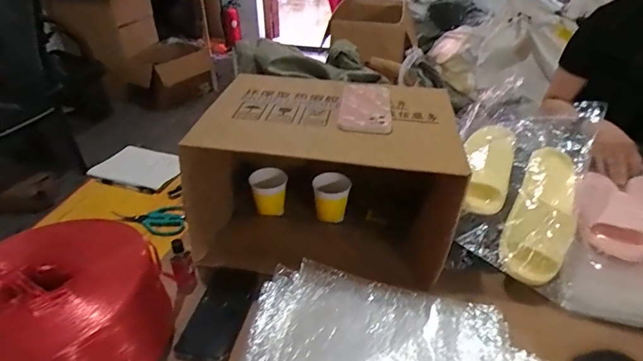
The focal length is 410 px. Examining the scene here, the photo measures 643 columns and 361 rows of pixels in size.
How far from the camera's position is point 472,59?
8.266 ft

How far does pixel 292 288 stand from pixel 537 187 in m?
0.433

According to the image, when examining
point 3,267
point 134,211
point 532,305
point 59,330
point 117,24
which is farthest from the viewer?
point 117,24

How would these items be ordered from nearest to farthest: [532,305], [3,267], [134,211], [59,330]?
[59,330] < [3,267] < [532,305] < [134,211]

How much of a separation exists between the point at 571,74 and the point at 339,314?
3.100ft

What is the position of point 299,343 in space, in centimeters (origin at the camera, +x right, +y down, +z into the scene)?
(-3.0, 22.1, 55.3)

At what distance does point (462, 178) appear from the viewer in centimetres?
55.8

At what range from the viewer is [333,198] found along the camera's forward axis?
781 mm

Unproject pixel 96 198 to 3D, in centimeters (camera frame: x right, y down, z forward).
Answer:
(-47.3, 3.8, 85.9)

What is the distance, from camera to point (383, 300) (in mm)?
610

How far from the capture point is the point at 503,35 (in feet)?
7.927

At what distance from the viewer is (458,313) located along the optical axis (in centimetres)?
59.6

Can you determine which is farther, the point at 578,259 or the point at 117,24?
the point at 117,24

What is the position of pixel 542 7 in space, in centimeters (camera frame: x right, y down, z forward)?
(125.4, -97.9, 231.0)

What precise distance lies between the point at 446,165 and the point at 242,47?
1.922ft

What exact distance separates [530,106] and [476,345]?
3.174 ft

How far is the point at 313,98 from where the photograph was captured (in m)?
0.726

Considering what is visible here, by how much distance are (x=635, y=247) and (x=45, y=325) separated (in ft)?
2.948

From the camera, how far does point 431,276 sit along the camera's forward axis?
25.25 inches

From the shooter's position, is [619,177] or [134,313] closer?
[134,313]

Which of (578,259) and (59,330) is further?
(578,259)

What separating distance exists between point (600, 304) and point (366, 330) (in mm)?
385

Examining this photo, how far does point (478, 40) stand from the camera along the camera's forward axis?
8.331 ft
